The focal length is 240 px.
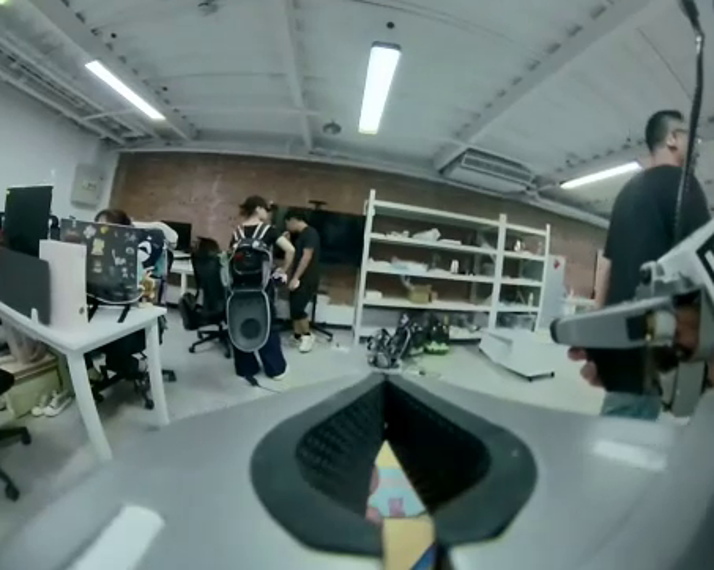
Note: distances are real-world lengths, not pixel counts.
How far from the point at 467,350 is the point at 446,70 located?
3.357 m

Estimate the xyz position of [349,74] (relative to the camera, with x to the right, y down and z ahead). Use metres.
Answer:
(-0.122, -2.015, 1.776)

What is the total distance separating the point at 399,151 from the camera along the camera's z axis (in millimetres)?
3381

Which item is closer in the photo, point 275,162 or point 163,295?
point 163,295

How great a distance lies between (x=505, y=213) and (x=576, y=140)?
6.096 ft

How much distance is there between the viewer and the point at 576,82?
1093 mm

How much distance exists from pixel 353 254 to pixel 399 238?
64.1 cm

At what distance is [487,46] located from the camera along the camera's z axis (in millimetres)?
1114

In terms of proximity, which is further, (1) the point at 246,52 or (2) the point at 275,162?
(2) the point at 275,162

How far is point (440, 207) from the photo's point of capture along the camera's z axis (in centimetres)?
359.6

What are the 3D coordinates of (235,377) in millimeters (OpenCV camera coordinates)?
(-1067, 824, 1965)

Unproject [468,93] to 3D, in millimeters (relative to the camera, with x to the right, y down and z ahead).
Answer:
(1085, -1884, 1737)

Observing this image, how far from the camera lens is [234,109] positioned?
235.7cm

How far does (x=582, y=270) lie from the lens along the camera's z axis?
3.987 m

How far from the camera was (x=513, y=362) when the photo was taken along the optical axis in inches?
95.72

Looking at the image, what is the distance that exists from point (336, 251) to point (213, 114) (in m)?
2.652

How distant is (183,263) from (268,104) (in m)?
2.409

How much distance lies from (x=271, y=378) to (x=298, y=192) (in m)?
2.577

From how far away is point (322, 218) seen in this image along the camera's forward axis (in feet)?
9.901

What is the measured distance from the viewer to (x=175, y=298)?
3.360m

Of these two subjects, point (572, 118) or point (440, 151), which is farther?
point (440, 151)
